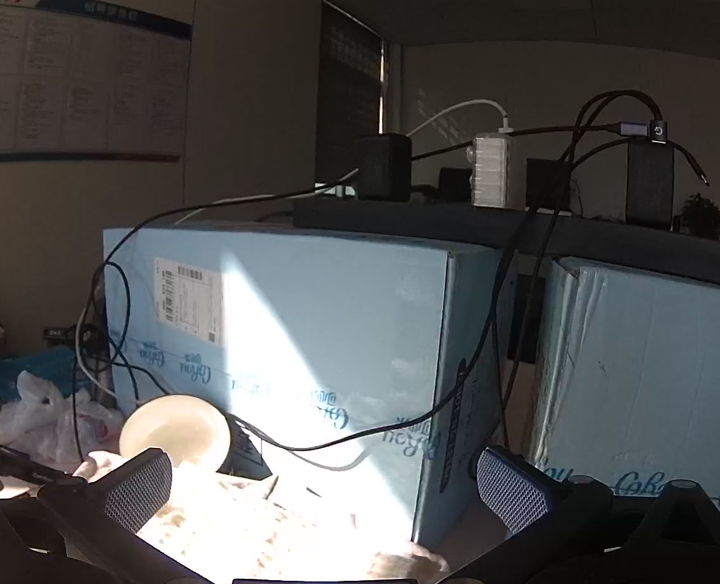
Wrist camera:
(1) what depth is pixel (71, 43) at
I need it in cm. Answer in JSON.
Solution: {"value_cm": 159.9}
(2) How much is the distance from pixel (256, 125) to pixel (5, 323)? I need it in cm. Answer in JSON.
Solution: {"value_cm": 183.5}
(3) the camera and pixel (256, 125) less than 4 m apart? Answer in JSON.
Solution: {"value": true}
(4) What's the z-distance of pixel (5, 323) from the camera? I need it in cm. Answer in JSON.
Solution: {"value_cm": 152.3}
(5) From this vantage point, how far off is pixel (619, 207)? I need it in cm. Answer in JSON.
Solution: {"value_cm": 335.3}
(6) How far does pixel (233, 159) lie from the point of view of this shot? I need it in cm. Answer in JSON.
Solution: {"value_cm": 261.3}
